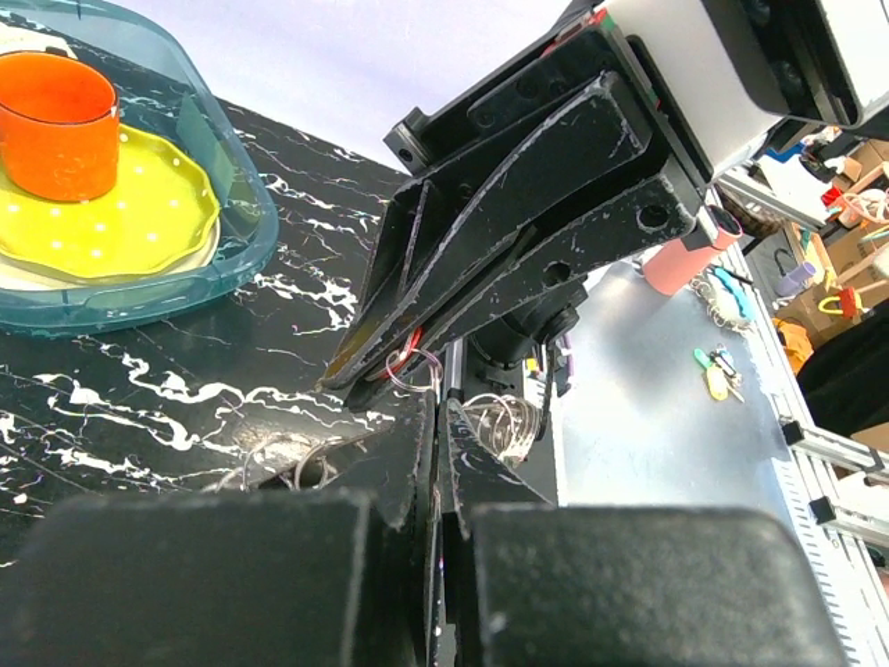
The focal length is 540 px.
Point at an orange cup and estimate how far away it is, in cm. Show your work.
Location: (60, 124)
Edges: (59, 56), (59, 200)
Apparent span = 200 − 56 = 144 px
Real span ≈ 11.4 cm
Distance from the camera = focal length × real span ÷ apparent span = 540 × 11.4 ÷ 144 = 42.8 cm
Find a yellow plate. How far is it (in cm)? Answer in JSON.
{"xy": [159, 214], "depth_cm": 49.5}
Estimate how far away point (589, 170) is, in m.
0.146
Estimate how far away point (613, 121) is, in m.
0.136
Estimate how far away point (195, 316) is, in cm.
47.6
